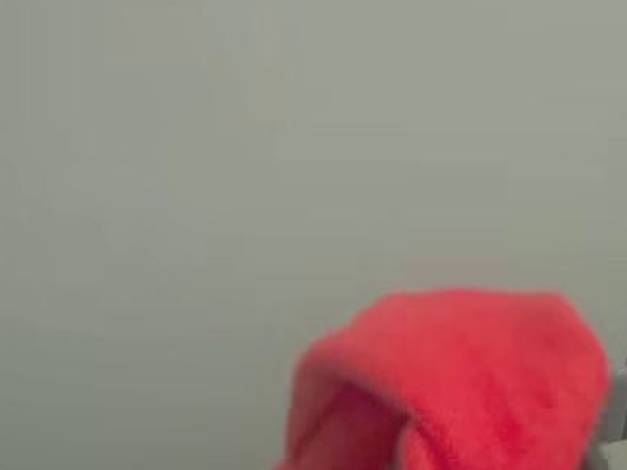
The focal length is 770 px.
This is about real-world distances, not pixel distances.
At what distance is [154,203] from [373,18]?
0.195 meters

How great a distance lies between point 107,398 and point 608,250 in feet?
1.455

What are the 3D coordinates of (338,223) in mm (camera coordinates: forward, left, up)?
(605, -20, 8)

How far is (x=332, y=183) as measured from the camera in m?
0.590

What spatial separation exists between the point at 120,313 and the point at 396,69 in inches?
10.26

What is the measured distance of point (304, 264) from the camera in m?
0.611

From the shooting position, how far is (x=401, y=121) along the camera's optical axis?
583 mm

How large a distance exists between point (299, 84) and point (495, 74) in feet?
0.508

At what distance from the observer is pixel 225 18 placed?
0.519 metres

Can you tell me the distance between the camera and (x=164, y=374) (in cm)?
62.0

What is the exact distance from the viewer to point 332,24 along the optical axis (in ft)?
1.769

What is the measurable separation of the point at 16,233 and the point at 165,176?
9.7 centimetres

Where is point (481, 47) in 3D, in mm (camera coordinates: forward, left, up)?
(576, -125, 142)

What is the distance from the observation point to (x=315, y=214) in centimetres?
59.7

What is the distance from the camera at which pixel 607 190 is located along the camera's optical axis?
2.186 feet

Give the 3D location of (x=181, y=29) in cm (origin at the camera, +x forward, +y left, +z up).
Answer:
(51.6, 7.9, 12.8)

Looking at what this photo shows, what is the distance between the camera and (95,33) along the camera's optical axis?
504 millimetres

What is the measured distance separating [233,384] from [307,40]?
275 millimetres
